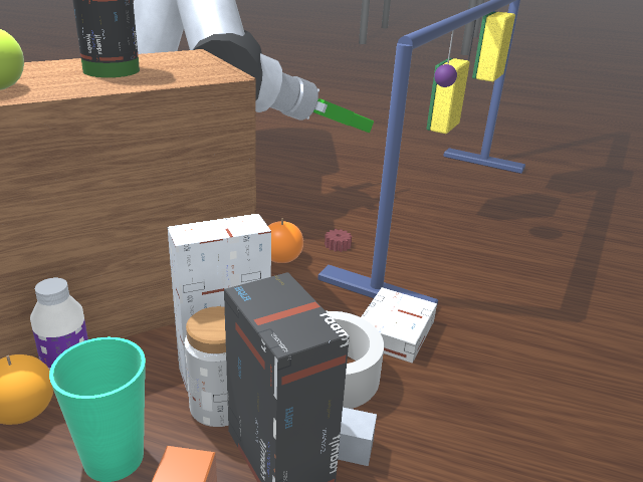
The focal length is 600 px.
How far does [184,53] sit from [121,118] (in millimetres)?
186

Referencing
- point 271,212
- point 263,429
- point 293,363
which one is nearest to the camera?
point 293,363

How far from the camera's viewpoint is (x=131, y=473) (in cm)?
52.7

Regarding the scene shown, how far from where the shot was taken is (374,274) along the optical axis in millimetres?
778

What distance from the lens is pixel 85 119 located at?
55.9cm

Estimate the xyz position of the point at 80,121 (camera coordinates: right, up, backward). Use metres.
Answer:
(-0.226, 0.113, -0.557)

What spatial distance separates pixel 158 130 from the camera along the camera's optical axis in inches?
23.63

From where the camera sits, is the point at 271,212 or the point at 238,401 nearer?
the point at 238,401

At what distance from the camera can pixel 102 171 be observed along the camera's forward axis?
0.589 m

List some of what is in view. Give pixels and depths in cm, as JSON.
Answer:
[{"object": "cup", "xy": [108, 415], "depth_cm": 47.2}, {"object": "box", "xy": [284, 381], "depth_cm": 43.6}, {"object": "ball", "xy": [445, 75], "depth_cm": 80.3}]

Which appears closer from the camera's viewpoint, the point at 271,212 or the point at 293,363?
the point at 293,363

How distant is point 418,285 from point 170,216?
1.163 feet

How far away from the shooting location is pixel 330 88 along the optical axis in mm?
1682

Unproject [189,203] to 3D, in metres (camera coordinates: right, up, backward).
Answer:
(-0.146, 0.042, -0.656)

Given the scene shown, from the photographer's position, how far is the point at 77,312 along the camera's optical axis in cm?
59.7

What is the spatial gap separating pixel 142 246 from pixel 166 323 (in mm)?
113

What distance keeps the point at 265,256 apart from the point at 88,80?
254 mm

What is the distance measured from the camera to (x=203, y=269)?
557 mm
